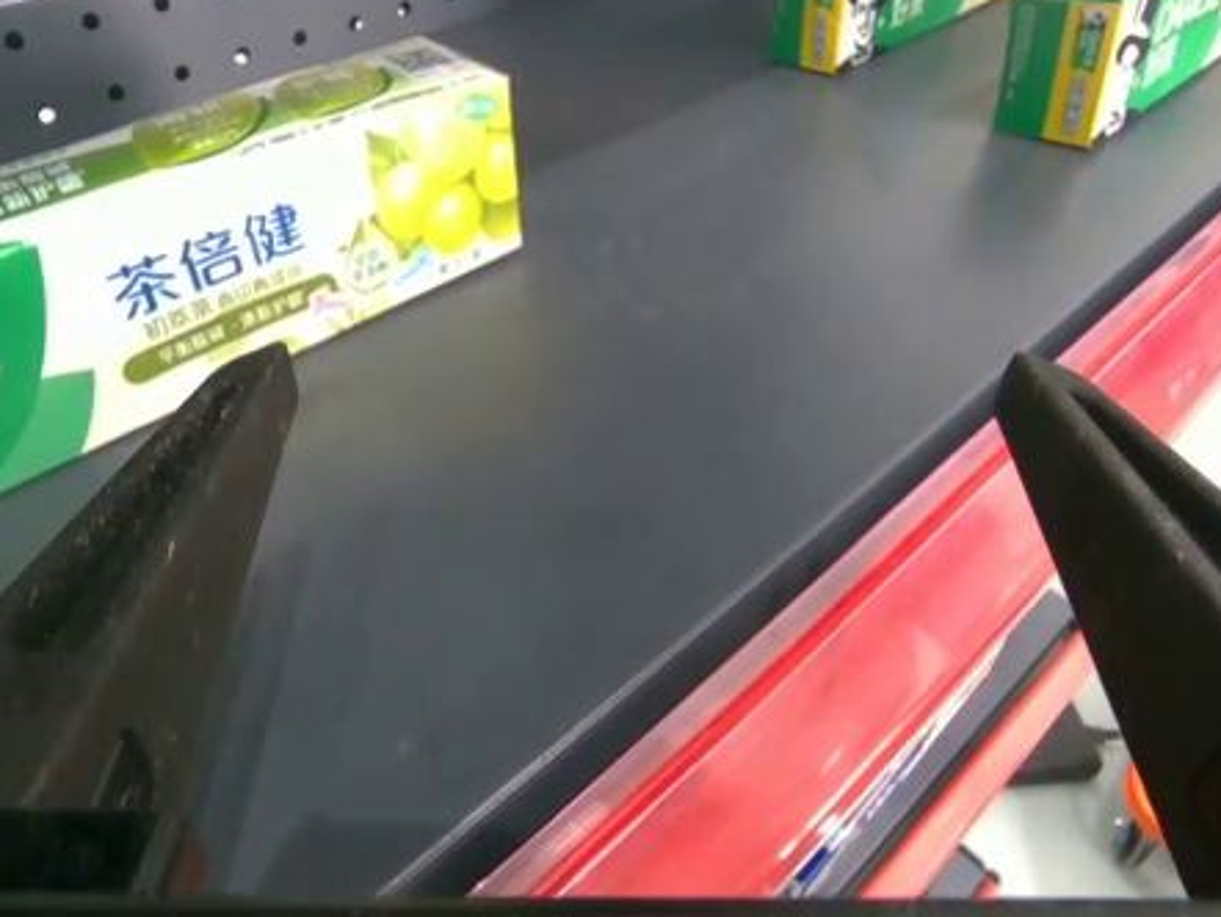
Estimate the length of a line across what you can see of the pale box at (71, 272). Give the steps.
Physical size ≈ 6.2 cm
Opposite edges: (30, 158), (129, 430)
Size in pixels = √((129 − 30)² + (430 − 158)²) = 289 px
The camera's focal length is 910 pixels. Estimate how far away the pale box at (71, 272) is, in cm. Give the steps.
Distance = focal length × physical size / size in pixels = 910 × 6.2 / 289 = 19.5 cm
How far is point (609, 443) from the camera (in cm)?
20.5
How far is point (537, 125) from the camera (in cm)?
32.5
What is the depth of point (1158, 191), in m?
0.275
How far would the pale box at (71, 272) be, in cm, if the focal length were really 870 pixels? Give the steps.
Distance = focal length × physical size / size in pixels = 870 × 6.2 / 289 = 18.7 cm
